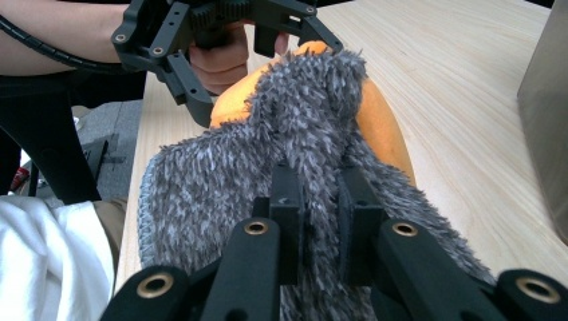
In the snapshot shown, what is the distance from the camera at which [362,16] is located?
486mm

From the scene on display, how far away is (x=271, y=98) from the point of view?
9.8cm

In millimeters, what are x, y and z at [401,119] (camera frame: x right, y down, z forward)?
(117, -41, 290)

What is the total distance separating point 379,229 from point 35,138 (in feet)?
1.594

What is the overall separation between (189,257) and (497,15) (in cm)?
55.6

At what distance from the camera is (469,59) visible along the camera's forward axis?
1.167 feet

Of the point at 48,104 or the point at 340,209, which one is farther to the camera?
the point at 48,104

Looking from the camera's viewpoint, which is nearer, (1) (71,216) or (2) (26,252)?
(2) (26,252)

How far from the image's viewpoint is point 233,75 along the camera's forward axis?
0.240m

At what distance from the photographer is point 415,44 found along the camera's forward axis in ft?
1.306

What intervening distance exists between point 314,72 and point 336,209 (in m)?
0.045

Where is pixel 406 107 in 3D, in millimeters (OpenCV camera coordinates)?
(127, -55, 302)

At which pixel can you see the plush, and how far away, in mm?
(378, 117), 127 mm

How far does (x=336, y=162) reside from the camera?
0.091 m

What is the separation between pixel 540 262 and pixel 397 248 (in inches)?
7.26

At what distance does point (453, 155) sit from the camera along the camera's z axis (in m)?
0.249

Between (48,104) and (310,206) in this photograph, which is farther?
(48,104)

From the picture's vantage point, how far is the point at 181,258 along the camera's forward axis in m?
0.086
